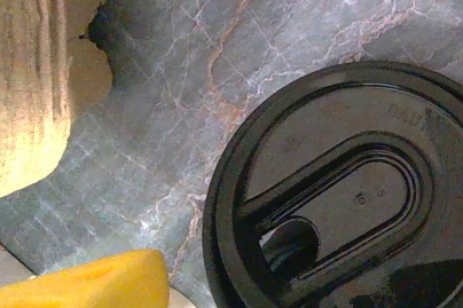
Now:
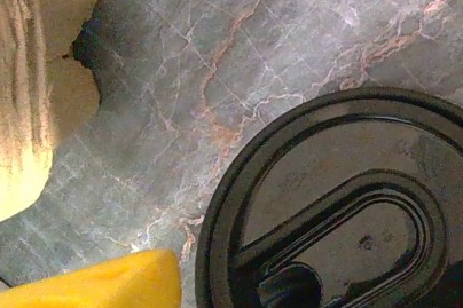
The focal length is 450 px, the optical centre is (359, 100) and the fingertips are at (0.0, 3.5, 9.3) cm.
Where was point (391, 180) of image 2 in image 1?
[385, 141]
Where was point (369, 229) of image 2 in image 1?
[363, 185]
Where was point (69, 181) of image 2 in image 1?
[83, 160]
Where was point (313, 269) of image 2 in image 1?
[311, 222]
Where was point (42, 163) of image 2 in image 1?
[61, 132]
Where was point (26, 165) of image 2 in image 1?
[47, 132]
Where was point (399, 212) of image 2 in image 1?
[391, 170]
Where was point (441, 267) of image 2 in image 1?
[429, 218]
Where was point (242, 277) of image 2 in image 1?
[246, 227]
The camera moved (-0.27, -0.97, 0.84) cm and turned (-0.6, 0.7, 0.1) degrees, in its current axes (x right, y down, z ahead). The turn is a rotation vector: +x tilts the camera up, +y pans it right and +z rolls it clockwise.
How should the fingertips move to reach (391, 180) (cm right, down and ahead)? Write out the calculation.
Match in image 1: (385, 141)
Lens distortion: small
With the camera's turn undone = (385, 141) rotated by (0.6, -0.7, -0.1) degrees = (380, 136)
Disparity in y = 136 - 180 = -44 px
Pixels from centre = 136 - 100 = 36 px
Depth = (focal length × move down - pixels from centre × move ahead) / disparity = (450 × (-0.97) - 36 × 0.84) / (-44) = (-436.5 - 30.24) / (-44) = -466.74 / (-44) = 10.6 cm
Right of the camera = (x - centre x) × depth / focal length = (391 - 359) × 10.6 / 450 = 0.8 cm
Down from the camera = (y - centre y) × depth / focal length = (180 - 100) × 10.6 / 450 = 1.9 cm
From the fingertips = (right, down, depth) - fingertips = (0.8, 1.9, 10.6) - (0.0, 3.5, 9.3) = (0.8, -1.6, 1.3) cm
If I closed now, would that point be between the fingertips? no
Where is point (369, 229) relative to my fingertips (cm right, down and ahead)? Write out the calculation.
Match in image 1: (363, 185)
Lens distortion: small
With the camera's turn undone = (363, 185) rotated by (0.6, -0.7, -0.1) degrees = (358, 180)
Disparity in y = 180 - 229 = -49 px
Pixels from centre = 180 - 100 = 80 px
Depth = (focal length × move down - pixels from centre × move ahead) / disparity = (450 × (-0.97) - 80 × 0.84) / (-49) = (-436.5 - 67.2) / (-49) = -503.7 / (-49) = 10.3 cm
Right of the camera = (x - centre x) × depth / focal length = (369 - 359) × 10.3 / 450 = 0.2 cm
Down from the camera = (y - centre y) × depth / focal length = (229 - 100) × 10.3 / 450 = 3.0 cm
From the fingertips = (right, down, depth) - fingertips = (0.2, 3.0, 10.3) - (0.0, 3.5, 9.3) = (0.2, -0.5, 1.0) cm
If I closed now, would that point be between the fingertips? maybe
